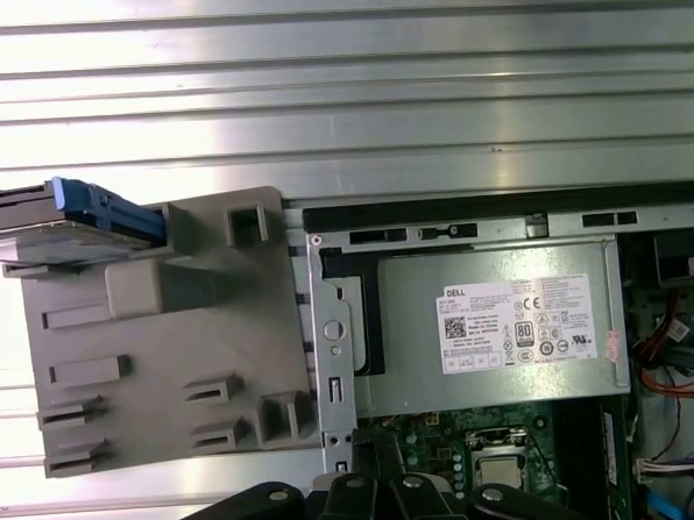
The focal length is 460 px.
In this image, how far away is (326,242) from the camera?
0.704ft

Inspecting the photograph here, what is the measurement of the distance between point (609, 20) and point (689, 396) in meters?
0.316

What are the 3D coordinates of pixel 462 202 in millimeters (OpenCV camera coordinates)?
(55, -27, 217)

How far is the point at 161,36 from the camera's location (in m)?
0.389

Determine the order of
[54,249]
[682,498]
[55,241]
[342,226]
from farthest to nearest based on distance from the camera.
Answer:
[682,498] > [54,249] > [55,241] > [342,226]

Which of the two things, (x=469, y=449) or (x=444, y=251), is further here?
(x=469, y=449)

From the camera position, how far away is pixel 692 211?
0.220 m

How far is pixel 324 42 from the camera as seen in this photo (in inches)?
15.42

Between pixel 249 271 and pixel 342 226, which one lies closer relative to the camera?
pixel 342 226

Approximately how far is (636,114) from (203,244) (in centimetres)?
38.2

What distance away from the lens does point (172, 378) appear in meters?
0.367

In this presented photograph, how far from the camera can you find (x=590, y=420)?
354 mm

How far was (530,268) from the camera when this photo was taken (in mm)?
225

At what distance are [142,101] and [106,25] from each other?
73mm

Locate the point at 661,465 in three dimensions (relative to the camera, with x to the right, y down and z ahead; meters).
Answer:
(0.228, 0.149, 0.326)

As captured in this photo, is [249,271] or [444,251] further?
[249,271]

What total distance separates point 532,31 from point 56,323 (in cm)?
46.2

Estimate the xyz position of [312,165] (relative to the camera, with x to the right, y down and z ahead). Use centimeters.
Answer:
(-2.9, -7.8, 38.6)

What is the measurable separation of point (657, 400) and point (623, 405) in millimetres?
62

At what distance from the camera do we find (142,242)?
31.4cm

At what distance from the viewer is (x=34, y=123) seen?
0.383 meters

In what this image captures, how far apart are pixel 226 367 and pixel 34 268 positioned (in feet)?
0.519

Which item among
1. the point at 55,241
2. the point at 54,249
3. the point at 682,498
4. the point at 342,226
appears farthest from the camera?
the point at 682,498
